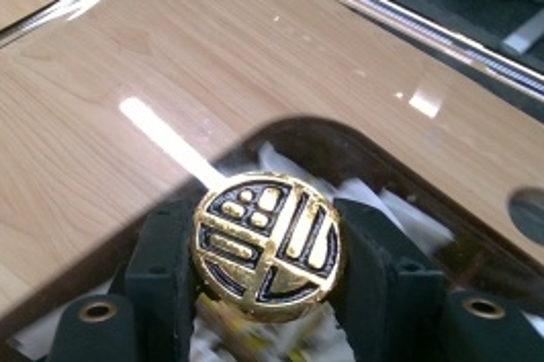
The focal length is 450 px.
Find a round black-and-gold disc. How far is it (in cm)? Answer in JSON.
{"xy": [268, 256], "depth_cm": 9.2}
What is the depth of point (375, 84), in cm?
36.0
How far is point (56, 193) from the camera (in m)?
0.284
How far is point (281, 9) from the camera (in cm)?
40.4
